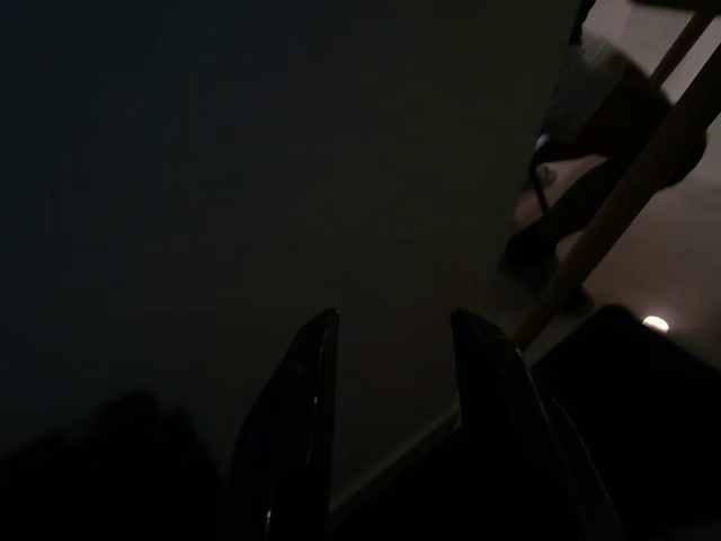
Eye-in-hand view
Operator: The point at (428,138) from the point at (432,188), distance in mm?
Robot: 55
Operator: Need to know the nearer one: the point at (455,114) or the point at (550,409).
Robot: point at (550,409)
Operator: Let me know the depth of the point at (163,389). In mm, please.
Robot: 337
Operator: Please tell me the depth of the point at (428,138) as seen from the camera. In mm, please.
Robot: 356
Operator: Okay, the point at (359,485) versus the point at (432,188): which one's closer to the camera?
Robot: point at (432,188)
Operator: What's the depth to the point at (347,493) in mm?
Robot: 773
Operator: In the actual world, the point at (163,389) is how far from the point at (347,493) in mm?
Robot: 535
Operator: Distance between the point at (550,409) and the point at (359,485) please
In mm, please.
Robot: 796
